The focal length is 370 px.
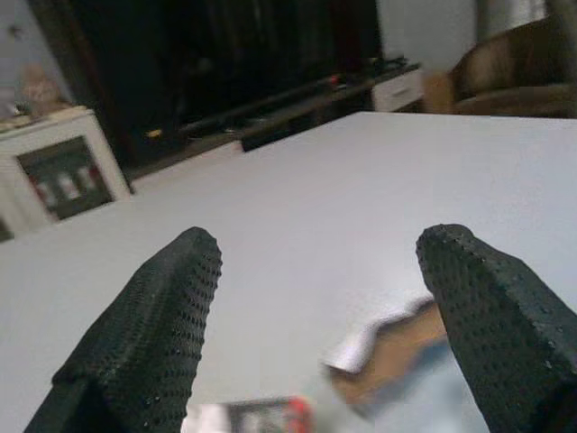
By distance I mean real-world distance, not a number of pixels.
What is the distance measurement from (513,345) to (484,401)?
1.7cm

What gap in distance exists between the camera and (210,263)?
0.321ft

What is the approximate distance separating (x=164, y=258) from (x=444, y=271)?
0.067 metres

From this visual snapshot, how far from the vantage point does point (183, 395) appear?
2.95 inches

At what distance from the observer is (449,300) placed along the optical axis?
0.293ft

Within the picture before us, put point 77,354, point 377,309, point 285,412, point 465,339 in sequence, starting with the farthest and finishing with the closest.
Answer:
point 377,309, point 285,412, point 465,339, point 77,354

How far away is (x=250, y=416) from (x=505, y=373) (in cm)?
13.8

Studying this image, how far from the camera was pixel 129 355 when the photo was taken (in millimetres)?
59

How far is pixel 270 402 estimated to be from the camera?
182mm

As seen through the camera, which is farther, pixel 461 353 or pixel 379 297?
pixel 379 297

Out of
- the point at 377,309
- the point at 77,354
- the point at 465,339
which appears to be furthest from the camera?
the point at 377,309

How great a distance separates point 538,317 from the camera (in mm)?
61

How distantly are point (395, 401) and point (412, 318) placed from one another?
0.045m

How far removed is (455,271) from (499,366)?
0.075ft

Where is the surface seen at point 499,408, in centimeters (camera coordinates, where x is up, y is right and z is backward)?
(-3.6, 3.9, -6.9)

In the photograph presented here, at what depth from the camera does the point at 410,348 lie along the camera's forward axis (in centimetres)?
19.1

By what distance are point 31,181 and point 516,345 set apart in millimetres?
1432

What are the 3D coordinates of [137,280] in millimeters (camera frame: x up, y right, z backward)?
(-13, -31, -73)

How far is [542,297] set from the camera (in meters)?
0.065

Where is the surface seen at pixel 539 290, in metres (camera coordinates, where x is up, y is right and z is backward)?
(-0.014, 0.045, -0.067)

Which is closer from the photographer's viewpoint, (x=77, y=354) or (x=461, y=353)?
(x=77, y=354)

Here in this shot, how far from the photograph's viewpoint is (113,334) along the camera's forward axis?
6.1 cm

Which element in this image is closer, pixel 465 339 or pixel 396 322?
pixel 465 339
